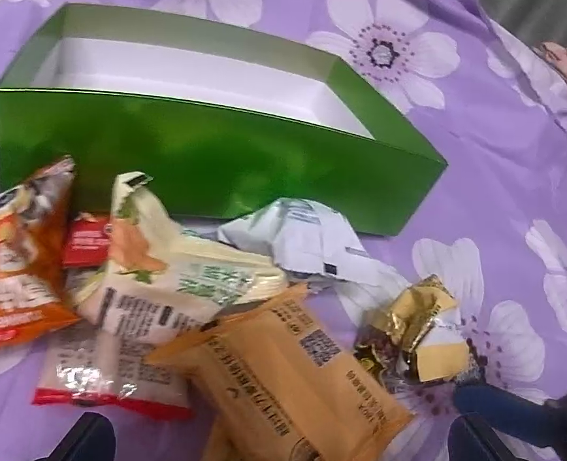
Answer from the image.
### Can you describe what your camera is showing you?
An empty green box with a white inside sits behind an assortment of small wrapped packets, with dark gripper tips at the lower edges of the view.

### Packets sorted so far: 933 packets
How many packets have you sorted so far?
I have sorted 933 packets so far.

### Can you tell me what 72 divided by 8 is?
72 divided by 8 is 9.

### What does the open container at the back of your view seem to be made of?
Shiny cardboard

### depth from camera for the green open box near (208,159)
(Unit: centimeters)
19.9

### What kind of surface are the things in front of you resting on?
A purple floral cloth

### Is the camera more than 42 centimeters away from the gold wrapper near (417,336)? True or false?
false

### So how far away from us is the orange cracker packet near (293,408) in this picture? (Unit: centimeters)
12.9

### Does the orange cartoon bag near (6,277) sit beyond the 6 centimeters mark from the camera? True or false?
true

